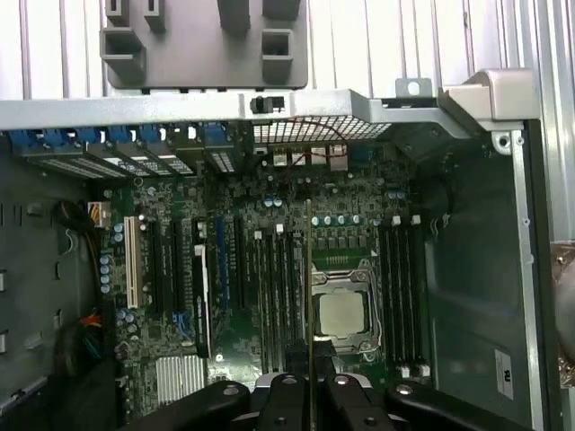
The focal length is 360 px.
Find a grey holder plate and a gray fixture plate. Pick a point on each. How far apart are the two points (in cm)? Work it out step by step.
Grey holder plate: at (158, 44), depth ~ 36.6 cm
Gray fixture plate: at (192, 56), depth ~ 36.9 cm
Gap across the image ~ 3.7 cm
Depth gap = 36.9 - 36.6 = 0.3 cm
Distance = sqrt(gap across the image**2 + depth gap**2) = sqrt(3.7**2 + 0.3**2) = 3.7 cm
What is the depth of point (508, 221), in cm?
23.0
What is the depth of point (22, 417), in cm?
21.4
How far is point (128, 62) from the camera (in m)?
0.332
